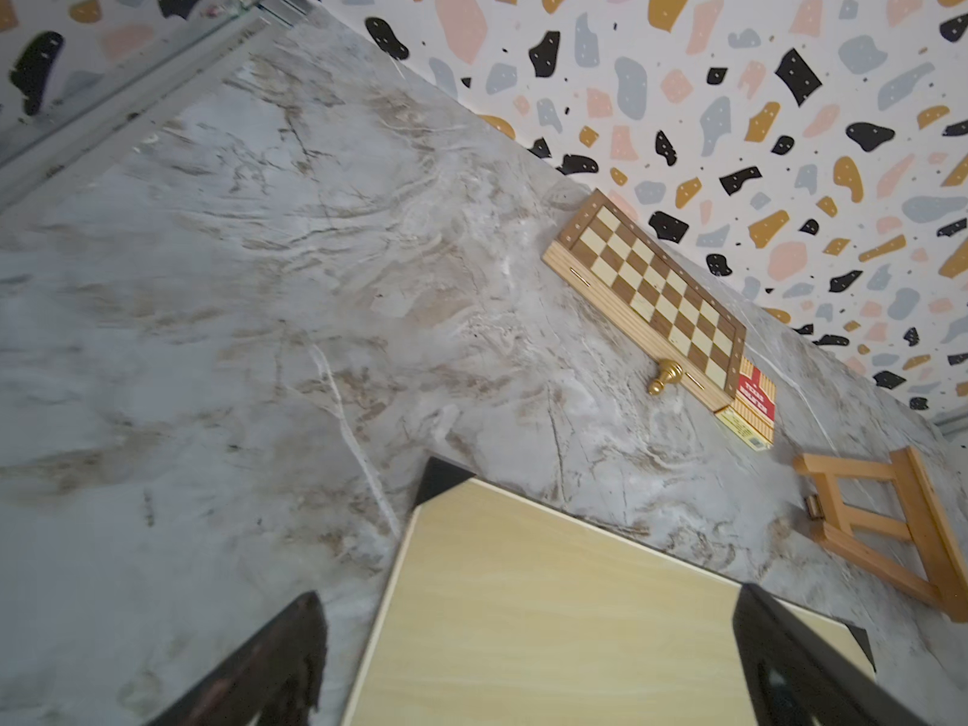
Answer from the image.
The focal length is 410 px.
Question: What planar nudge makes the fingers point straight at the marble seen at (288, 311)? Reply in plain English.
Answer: The offset is 6.3 inches to the left and 0.2 inches up.

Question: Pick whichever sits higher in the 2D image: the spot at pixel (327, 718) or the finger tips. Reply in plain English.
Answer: In the 2D image, the finger tips appear higher than the spot at pixel (327, 718).

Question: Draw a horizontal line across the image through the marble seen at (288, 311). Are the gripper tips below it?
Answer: Yes.

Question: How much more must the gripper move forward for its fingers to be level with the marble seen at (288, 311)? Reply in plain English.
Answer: 7.6 inches ahead.

